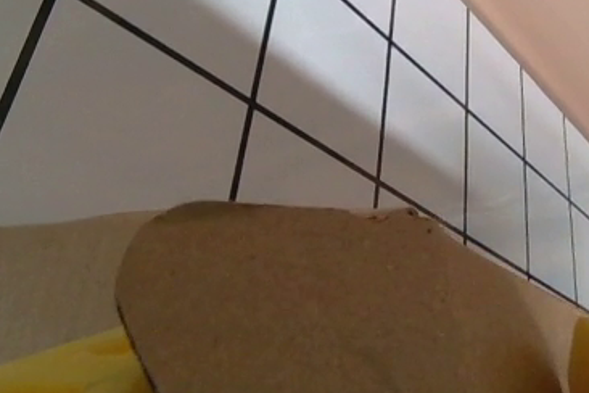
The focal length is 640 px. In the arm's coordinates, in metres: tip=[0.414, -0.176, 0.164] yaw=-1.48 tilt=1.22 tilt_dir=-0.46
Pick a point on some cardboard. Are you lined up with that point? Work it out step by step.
Cardboard: at (341, 353)
Going straight down, the gripper lands at: (386, 346)
Offset right in the image ≈ -0.022 m
Offset up in the image ≈ -0.004 m
Image right, in the arm's axes = (cos(yaw), sin(yaw)) = (cos(-1.48), sin(-1.48)) = (0.091, -0.996)
Image up, in the arm's axes = (-sin(yaw), cos(yaw)) = (0.996, 0.091)
Move = offset right × image right + offset up × image up = -0.022 × (0.091, -0.996) + (-0.004) × (0.996, 0.091) = (-0.006, 0.022) m
Goal = tip + move = (0.414, -0.176) + (-0.006, 0.022) = (0.408, -0.154) m
Distance to move = √((-0.006)² + 0.022²) = 0.023 m
Lined up (within 0.02 m)? 0.023 ≥ 0.02, so no
